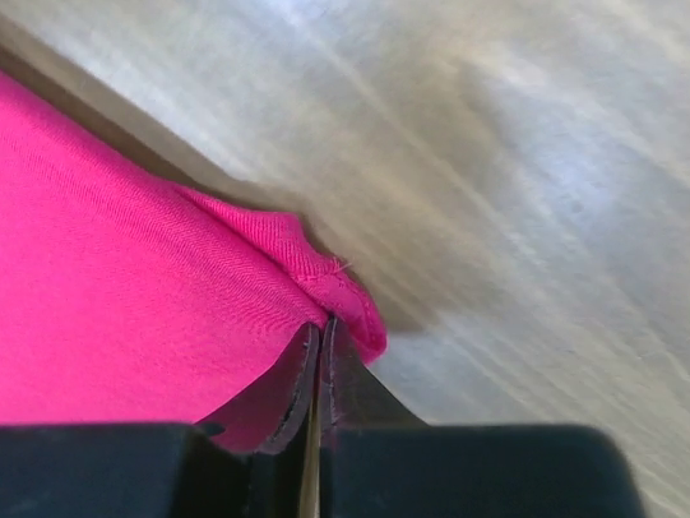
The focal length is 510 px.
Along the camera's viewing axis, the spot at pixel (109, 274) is 6.1 in out.
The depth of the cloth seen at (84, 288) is 6.3 in.
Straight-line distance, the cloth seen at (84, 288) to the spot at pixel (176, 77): 2.9 in.
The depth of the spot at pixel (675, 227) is 5.3 in.
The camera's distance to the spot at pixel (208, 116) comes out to 5.3 in.
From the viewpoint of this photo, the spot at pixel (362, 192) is 5.5 in away.
